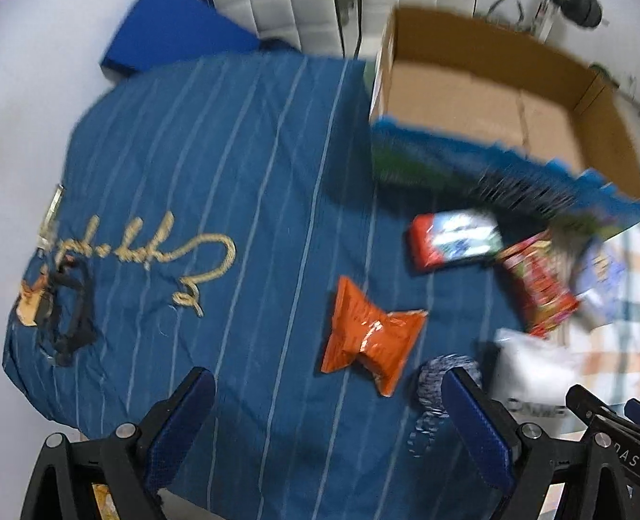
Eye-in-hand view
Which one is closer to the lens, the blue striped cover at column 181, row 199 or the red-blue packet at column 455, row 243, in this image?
red-blue packet
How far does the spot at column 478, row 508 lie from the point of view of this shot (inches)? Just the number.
8.3
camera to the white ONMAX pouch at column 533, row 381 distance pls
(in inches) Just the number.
8.2
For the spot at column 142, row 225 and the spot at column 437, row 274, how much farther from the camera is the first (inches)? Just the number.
2.3
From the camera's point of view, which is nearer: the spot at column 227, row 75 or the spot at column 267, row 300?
spot at column 267, row 300
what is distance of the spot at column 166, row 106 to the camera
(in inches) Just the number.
16.0
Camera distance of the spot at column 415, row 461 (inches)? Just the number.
9.5
